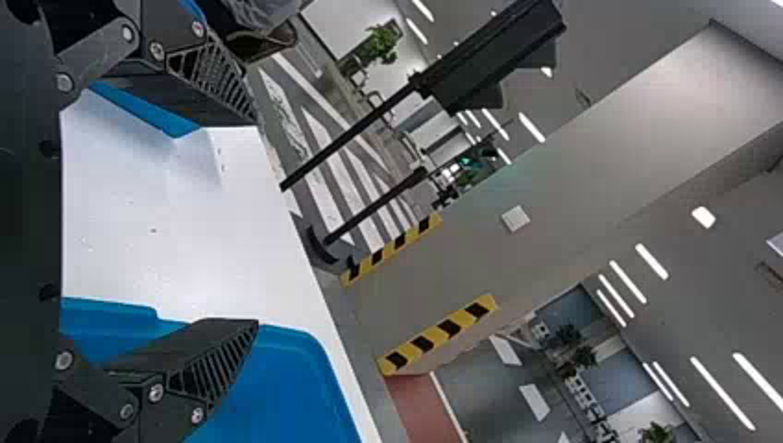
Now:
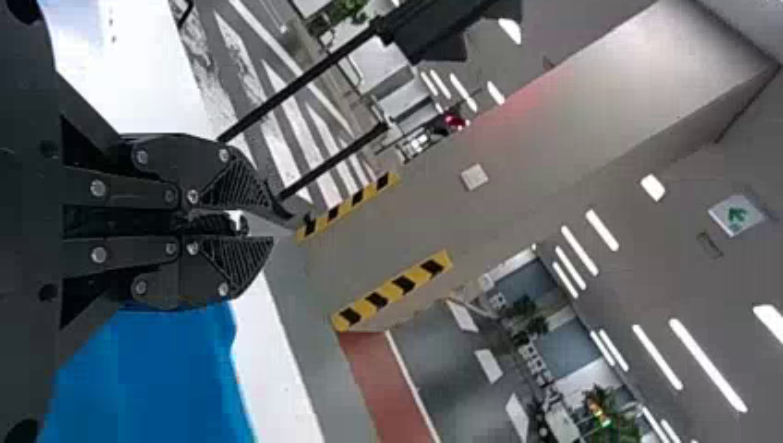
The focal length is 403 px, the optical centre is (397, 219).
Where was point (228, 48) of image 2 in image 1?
[272, 101]
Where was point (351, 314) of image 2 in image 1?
[398, 358]
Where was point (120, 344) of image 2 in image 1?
out of view
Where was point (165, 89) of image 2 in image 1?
[261, 202]
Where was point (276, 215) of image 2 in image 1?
[320, 259]
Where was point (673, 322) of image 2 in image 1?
[736, 356]
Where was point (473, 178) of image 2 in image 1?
[514, 219]
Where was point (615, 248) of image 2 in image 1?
[665, 278]
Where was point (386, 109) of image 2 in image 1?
[418, 141]
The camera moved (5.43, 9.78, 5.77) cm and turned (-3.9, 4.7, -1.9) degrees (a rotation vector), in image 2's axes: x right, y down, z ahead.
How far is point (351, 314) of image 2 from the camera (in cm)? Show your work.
Same point in image 1: (398, 358)
Lens distortion: small
Without the rotation = (398, 358) rotated by (3.9, -4.7, 1.9) degrees = (361, 328)
Shift in y = 328 - 314 = 14 px
Pixels from centre = 328 - 219 = 109 px
Depth = (focal length * move down - pixels from centre * move ahead) / shift = (403 * 9.78 - 109 * 5.77) / 14 = (3941.34 - 628.93) / 14 = 3312.41 / 14 = 236.6 cm
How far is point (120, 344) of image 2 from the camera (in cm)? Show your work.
Same point in image 1: out of view, so can't triangulate
Depth: about 24.5 cm
